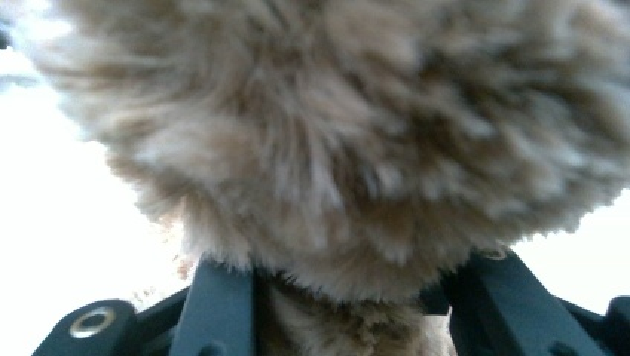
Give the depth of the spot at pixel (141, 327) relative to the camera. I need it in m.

0.062

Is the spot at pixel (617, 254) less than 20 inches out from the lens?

Yes.

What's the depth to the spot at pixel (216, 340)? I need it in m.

0.052

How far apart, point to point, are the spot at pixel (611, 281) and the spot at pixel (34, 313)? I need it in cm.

36.5

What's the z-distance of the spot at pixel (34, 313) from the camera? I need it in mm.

187

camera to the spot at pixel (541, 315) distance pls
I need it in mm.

56

